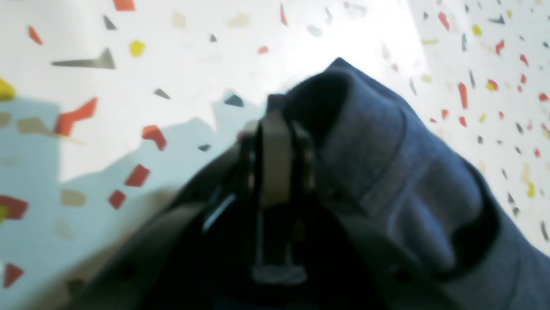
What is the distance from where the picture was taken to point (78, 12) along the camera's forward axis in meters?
0.135

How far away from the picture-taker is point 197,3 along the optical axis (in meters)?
0.157

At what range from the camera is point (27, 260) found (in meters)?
0.109

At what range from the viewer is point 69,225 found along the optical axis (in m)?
0.116

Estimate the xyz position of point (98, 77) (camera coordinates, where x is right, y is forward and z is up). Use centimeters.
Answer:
(-6.9, 13.2, 3.0)

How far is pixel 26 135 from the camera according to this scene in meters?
0.118

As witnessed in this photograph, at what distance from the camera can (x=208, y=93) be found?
149mm

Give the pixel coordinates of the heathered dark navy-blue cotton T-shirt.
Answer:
(414,189)

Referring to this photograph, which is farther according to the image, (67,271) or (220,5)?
(220,5)

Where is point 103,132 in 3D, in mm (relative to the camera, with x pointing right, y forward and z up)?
(-65, 128, 9)

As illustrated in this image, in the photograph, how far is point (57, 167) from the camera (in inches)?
4.69

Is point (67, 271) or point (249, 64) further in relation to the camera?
point (249, 64)

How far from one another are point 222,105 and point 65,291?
0.092 meters

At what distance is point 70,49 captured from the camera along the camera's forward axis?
5.16 inches

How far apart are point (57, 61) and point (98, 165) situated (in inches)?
1.69

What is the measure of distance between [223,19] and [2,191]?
0.113m
